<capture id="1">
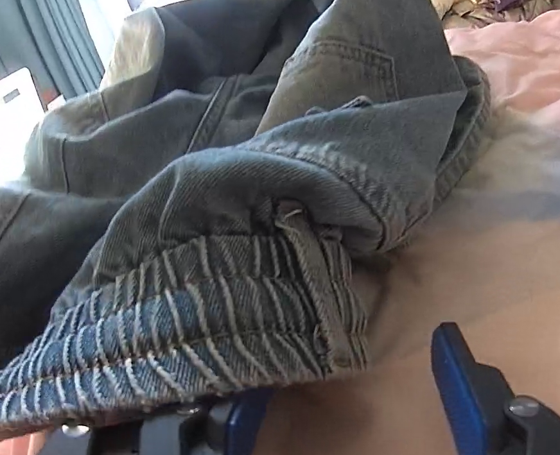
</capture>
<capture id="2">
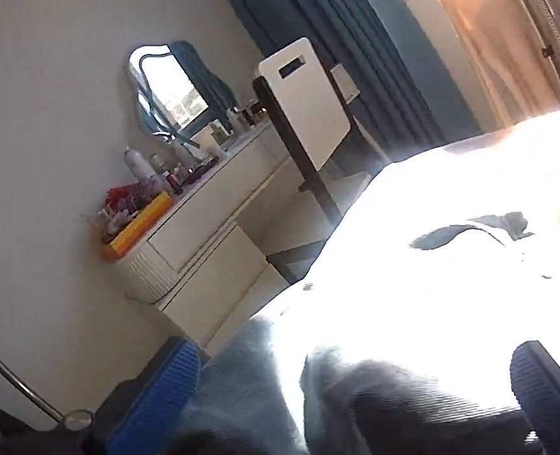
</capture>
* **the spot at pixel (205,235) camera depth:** 44 in
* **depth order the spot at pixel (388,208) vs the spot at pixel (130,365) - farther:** the spot at pixel (130,365)
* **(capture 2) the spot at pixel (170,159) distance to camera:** 56 in
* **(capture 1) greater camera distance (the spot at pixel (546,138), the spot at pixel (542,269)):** the spot at pixel (546,138)
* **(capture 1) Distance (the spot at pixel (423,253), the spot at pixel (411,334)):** 2 in
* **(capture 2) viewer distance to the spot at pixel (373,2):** 50 in
